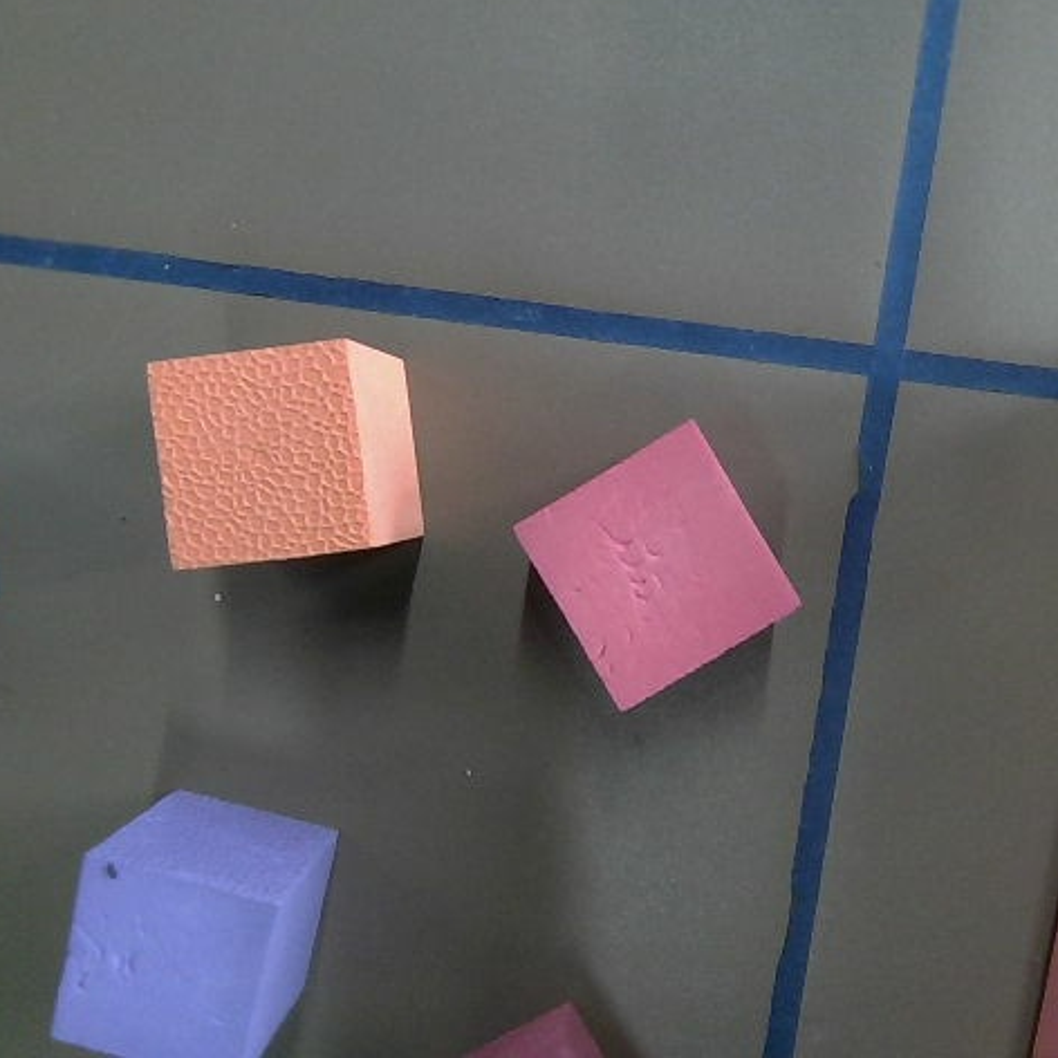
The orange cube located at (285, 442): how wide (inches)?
3.1
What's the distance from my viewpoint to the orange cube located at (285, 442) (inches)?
11.6
